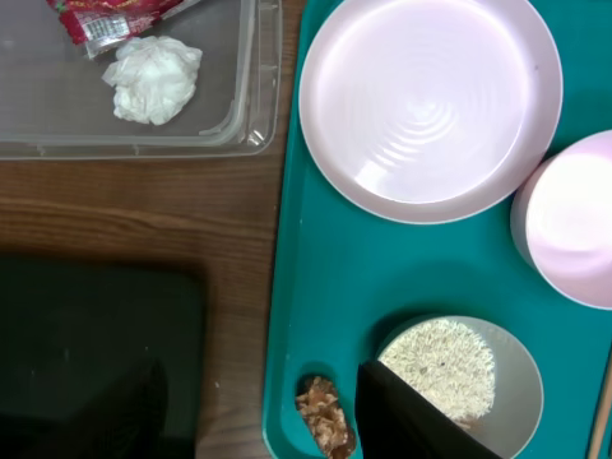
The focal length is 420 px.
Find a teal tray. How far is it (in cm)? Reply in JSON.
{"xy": [370, 272], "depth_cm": 33.7}
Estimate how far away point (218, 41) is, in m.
0.333
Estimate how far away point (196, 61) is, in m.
0.320
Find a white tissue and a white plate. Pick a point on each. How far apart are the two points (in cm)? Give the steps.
White tissue: at (152, 74), depth: about 30.3 cm
White plate: at (430, 101), depth: about 31.8 cm
Difference in the image plane: about 21.1 cm
Depth difference = 31.8 - 30.3 = 1.5 cm
Distance = sqrt(difference in the image plane^2 + depth difference^2) = sqrt(21.1^2 + 1.5^2) = 21.2 cm
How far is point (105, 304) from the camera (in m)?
0.362
